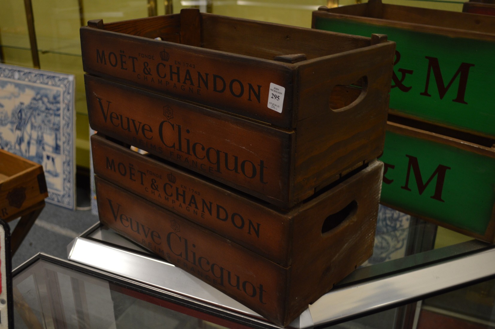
Query: I want to know how far the stacked wooden crate at (241, 148) is from the camera. In centimeters, please.
Result: Somewhere near 110.8 centimeters.
Query: Can you measure the upper wooden crate at (241, 99) to the stacked wooden crate at (241, 148)? In centimeters, please.
Result: The distance is about 8.0 centimeters.
Query: Grasp planning: width of the stacked wooden crate at (241, 148)? In centimeters, please.
Result: I'd put it at 47.6 centimeters.
Query: In the real world, how long is the lower wooden crate at (235, 204)? In centimeters, please.
Result: My estimate is 48.7 centimeters.
